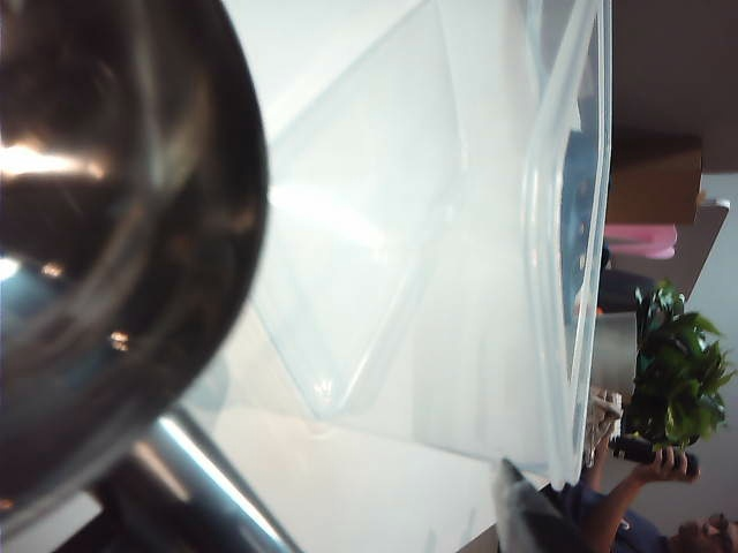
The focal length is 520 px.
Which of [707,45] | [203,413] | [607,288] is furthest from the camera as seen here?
[607,288]

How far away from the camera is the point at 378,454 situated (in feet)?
0.954

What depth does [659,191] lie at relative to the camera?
1.027m

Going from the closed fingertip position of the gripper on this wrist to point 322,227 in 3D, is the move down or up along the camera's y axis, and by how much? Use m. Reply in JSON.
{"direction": "up", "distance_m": 0.108}

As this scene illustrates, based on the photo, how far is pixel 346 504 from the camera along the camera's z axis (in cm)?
25.9

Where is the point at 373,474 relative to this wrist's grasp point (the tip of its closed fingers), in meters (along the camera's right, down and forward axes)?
(0.017, 0.021, 0.065)

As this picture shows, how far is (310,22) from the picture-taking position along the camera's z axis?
218 millimetres

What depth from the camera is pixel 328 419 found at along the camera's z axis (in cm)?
24.2

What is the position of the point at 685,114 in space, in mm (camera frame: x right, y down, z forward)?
(554, -295, 941)

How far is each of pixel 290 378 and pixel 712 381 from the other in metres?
0.848

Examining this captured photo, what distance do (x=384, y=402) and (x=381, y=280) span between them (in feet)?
0.232

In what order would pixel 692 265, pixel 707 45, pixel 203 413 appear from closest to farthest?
pixel 203 413
pixel 707 45
pixel 692 265

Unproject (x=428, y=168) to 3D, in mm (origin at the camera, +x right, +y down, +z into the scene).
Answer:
(32, -69, 328)

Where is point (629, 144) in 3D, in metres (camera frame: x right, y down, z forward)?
(0.505, -0.270, 1.052)

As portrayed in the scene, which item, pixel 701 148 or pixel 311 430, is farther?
pixel 701 148

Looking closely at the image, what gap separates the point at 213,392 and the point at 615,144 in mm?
1085

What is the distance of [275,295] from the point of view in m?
0.204

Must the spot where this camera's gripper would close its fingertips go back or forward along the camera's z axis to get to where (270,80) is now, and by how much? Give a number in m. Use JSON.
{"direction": "back", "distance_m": 0.022}

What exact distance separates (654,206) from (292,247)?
104.5cm

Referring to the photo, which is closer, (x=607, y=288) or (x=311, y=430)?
(x=311, y=430)

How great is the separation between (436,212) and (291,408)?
0.578ft

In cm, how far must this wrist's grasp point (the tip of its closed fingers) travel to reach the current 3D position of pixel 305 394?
3.8

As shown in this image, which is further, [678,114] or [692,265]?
[692,265]

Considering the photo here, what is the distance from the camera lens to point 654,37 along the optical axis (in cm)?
77.0

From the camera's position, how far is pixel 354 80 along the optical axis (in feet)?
0.830

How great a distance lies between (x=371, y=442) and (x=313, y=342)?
8.5cm

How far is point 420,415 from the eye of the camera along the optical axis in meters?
0.345
